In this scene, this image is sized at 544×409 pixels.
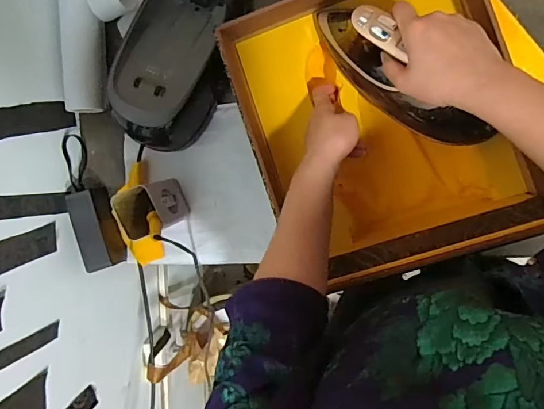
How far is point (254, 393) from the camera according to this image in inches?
13.81

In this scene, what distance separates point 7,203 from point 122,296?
369 millimetres

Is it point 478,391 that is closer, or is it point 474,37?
point 478,391

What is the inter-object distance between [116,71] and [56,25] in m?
0.15

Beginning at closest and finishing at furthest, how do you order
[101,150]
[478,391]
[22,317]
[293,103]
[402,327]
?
[478,391] < [402,327] < [293,103] < [22,317] < [101,150]

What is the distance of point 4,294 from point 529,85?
0.67 meters

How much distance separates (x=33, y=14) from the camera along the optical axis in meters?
0.61

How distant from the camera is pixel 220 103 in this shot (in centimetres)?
67.9

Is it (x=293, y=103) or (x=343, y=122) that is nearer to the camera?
(x=343, y=122)

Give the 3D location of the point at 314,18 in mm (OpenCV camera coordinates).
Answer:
(57, -250, 555)

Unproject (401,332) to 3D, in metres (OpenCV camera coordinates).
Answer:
(0.095, 0.092, 0.329)

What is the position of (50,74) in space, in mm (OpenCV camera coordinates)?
(-345, -204, 659)

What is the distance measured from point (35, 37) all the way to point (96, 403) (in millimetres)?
637

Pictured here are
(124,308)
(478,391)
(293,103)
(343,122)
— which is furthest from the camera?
(124,308)

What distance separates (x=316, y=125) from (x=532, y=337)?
0.31 m

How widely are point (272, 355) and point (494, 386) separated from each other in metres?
0.17

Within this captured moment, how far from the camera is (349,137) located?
19.87 inches

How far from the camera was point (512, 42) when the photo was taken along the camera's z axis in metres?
0.59

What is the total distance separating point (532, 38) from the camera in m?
0.60

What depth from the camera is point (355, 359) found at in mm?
321

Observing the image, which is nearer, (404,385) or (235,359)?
(404,385)

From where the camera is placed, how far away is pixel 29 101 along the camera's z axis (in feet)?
2.07

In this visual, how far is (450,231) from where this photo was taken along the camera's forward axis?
516mm
